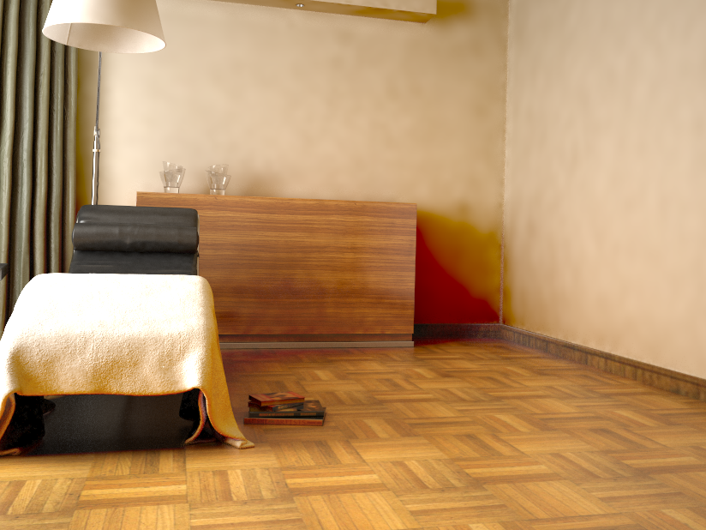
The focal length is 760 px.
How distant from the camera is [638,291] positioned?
3.75m

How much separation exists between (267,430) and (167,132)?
8.85 ft

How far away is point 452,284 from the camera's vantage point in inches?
207

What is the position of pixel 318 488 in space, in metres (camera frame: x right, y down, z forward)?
(-0.09, 0.59, 2.05)

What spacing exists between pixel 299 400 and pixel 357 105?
274cm

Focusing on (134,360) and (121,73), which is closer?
(134,360)

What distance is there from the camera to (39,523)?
5.83 ft

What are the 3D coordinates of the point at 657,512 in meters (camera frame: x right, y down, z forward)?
(0.76, 0.62, 1.91)

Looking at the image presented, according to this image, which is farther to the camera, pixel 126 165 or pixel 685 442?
pixel 126 165

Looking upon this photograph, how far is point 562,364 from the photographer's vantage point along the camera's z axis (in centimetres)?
422

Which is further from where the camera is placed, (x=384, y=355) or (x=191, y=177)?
(x=191, y=177)

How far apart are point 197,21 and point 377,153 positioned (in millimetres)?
1439

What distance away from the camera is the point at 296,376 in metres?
3.68

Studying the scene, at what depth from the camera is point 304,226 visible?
4.55 meters

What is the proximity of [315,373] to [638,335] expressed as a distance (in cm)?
162

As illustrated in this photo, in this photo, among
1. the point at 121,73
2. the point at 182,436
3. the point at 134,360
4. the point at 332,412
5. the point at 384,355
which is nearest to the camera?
the point at 134,360

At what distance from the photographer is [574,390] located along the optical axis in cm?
346

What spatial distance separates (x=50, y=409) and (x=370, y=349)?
84.3 inches

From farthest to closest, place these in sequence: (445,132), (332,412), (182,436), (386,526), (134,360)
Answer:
1. (445,132)
2. (332,412)
3. (182,436)
4. (134,360)
5. (386,526)

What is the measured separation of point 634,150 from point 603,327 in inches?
37.9

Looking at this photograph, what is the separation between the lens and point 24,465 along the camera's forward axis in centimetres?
221

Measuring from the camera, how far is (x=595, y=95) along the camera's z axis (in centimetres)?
415

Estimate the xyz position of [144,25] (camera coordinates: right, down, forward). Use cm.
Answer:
(-78, -90, 281)
